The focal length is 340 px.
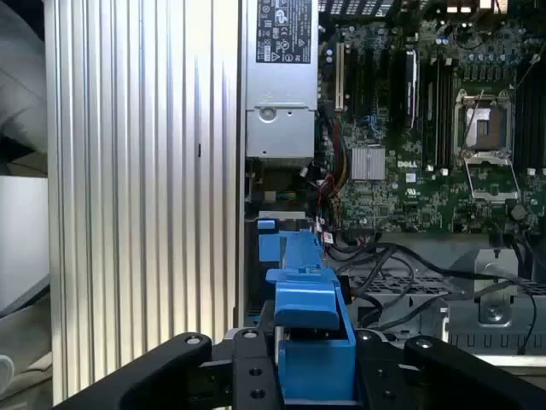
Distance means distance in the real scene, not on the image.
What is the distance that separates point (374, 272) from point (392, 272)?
35 millimetres

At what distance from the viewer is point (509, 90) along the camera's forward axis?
1.464ft

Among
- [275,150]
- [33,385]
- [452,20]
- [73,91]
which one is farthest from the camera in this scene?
[33,385]

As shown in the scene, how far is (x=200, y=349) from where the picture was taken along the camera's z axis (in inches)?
4.03

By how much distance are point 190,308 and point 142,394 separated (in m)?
0.409

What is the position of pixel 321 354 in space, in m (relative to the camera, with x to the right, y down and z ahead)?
(0.014, 0.043, 0.099)

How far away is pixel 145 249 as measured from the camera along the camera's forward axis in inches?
18.57

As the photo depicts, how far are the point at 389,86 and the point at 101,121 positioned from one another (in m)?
0.394

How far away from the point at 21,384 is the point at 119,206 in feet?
1.311

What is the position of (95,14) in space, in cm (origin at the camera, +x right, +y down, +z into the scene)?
(-24.5, -27.1, 46.3)

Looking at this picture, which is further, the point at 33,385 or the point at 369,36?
the point at 33,385

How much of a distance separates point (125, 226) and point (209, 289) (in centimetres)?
14.6

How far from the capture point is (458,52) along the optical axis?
44.0cm

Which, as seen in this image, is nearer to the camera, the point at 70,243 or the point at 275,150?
the point at 275,150

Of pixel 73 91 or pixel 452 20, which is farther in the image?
pixel 73 91

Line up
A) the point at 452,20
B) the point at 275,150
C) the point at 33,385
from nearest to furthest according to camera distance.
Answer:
the point at 275,150
the point at 452,20
the point at 33,385

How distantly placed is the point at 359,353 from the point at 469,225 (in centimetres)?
42.9

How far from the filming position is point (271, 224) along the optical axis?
318 mm

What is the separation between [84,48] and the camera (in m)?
0.464

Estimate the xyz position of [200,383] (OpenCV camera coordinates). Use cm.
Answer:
(-2.2, 5.3, 10.2)

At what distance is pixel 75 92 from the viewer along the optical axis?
1.524 feet

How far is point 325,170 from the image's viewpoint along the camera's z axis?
1.406 ft

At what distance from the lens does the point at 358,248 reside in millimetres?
449
